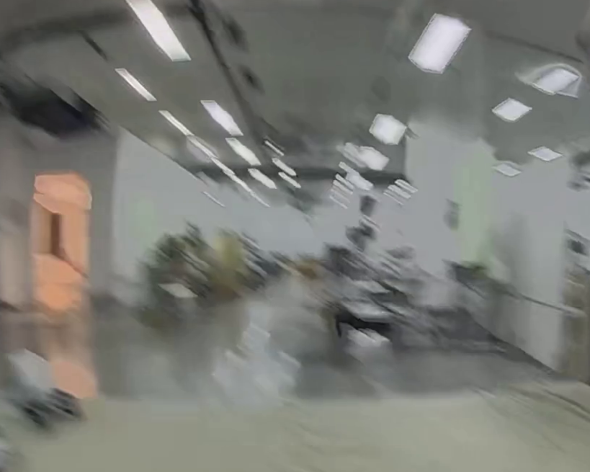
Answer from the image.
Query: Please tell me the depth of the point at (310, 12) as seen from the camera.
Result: 654.3 cm
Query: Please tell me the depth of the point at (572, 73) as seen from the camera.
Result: 638.7 cm
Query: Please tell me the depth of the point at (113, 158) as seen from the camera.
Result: 726.5 cm
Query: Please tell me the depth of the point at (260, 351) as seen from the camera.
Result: 410.8 cm
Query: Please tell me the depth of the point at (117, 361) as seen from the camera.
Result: 371.9 cm
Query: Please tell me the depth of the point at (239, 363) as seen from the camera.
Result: 363.8 cm
